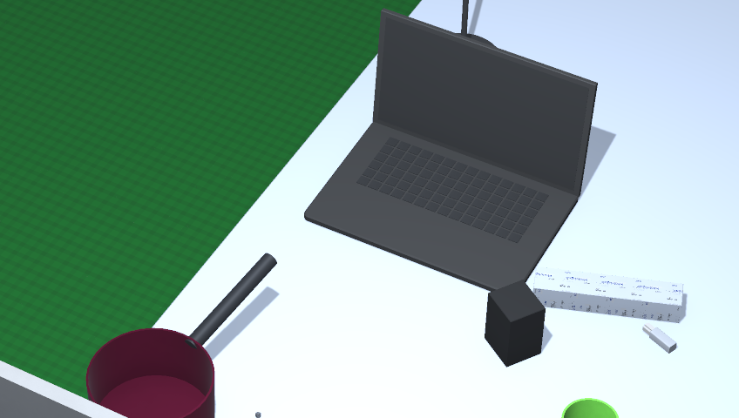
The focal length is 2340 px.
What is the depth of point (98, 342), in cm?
433.4
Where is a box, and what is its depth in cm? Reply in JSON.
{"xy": [514, 323], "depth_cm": 318.2}
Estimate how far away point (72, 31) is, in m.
4.947
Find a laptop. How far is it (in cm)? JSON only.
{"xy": [462, 156], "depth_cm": 352.0}
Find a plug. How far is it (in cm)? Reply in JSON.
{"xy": [660, 338], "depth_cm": 326.8}
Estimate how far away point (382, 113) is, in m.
3.551
